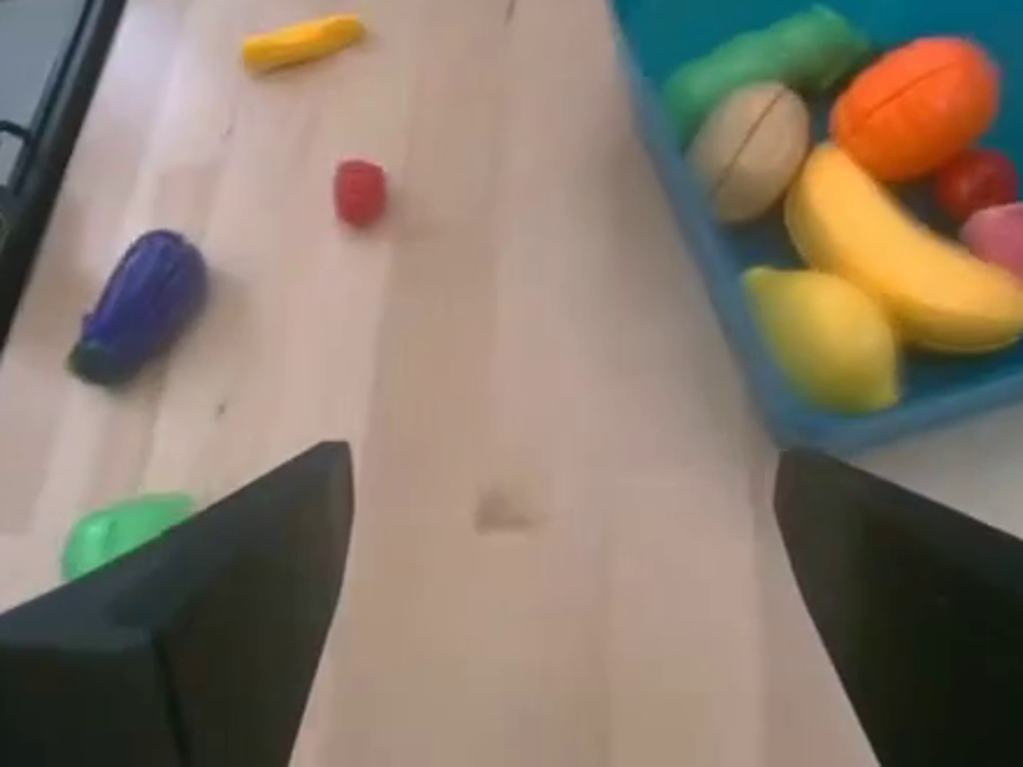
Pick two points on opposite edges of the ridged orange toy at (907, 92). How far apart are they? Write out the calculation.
True size ≈ 4.3 cm
Opposite edges: (881, 58), (955, 156)
Size in the image = √((955 − 881)² + (156 − 58)²) = 123 px
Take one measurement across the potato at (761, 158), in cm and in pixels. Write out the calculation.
True size ≈ 3.7 cm
Opposite edges: (707, 120), (792, 180)
Size in the image = √((792 − 707)² + (180 − 120)²) = 104 px
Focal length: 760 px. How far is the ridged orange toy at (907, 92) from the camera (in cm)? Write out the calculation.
Distance from the camera = focal length × true size ÷ size in the image = 760 × 4.3 ÷ 123 = 26.6 cm
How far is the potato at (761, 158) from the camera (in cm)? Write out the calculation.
Distance from the camera = focal length × true size ÷ size in the image = 760 × 3.7 ÷ 104 = 27.0 cm
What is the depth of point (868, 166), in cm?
26.9
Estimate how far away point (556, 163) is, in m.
0.334
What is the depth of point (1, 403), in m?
0.350
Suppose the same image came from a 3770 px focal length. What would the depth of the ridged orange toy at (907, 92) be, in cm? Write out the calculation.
Distance from the camera = focal length × true size ÷ size in the image = 3770 × 4.3 ÷ 123 = 131.8 cm
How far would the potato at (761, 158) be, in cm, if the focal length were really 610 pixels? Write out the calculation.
Distance from the camera = focal length × true size ÷ size in the image = 610 × 3.7 ÷ 104 = 21.7 cm
